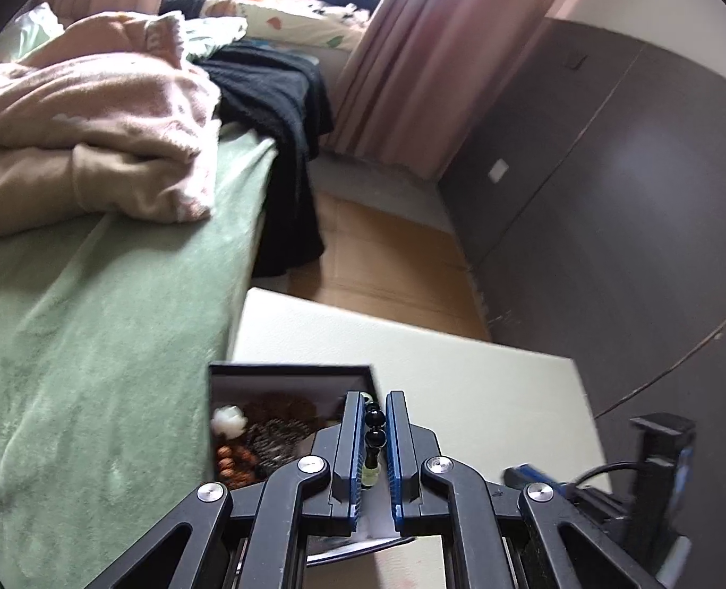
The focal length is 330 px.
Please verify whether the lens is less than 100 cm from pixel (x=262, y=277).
yes
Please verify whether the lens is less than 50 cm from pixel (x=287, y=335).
yes
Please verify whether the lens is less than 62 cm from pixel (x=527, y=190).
no
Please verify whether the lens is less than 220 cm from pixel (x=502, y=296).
yes
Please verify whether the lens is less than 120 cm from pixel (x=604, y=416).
yes
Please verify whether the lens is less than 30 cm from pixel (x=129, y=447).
yes
